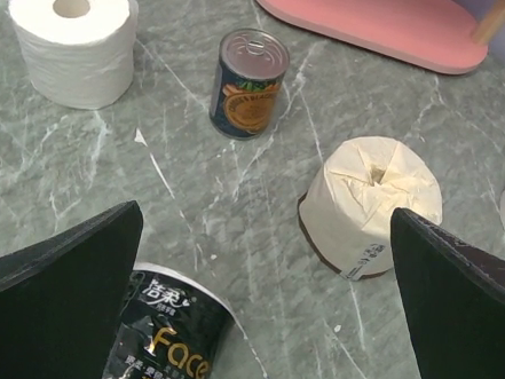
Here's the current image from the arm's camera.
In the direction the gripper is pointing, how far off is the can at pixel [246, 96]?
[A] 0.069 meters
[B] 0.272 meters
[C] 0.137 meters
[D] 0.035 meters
[B]
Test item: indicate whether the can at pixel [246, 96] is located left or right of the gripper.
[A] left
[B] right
[A]
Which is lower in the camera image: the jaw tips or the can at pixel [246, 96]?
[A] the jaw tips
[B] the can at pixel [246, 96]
[A]
